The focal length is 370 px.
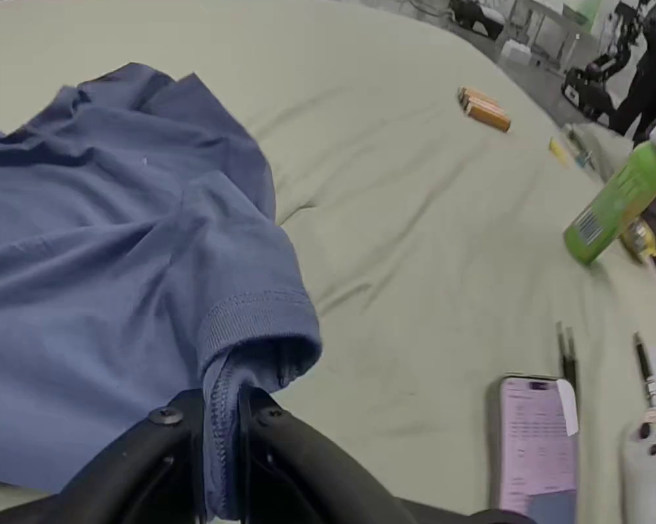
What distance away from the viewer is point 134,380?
0.125m

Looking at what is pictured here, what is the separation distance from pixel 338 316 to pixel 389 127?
0.889ft

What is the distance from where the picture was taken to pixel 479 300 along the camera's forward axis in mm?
294

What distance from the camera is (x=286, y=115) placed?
381mm

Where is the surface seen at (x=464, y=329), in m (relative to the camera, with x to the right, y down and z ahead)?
(0.105, 0.051, 0.273)

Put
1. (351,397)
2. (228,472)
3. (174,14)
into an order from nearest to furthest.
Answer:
(228,472) → (351,397) → (174,14)

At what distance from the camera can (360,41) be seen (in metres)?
0.623

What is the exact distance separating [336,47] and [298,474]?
639mm

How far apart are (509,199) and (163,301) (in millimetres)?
394

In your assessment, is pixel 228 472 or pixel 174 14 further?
pixel 174 14

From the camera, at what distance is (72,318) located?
12.9 cm

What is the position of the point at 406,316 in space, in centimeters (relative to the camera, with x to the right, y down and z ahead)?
(5.6, 3.8, 26.3)

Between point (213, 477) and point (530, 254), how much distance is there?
0.363 meters

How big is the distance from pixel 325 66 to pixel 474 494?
532mm

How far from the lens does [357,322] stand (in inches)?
9.81

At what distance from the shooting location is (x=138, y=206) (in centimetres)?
23.2

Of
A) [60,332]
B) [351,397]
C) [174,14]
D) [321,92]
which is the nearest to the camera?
[60,332]

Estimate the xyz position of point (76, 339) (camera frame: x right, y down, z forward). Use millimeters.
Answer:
(-100, 34, 125)

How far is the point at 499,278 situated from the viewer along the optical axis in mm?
317

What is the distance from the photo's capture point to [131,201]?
23.4 cm

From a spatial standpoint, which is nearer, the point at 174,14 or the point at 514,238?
the point at 514,238

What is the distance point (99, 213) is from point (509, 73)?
378.4 cm

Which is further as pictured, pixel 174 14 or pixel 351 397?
pixel 174 14
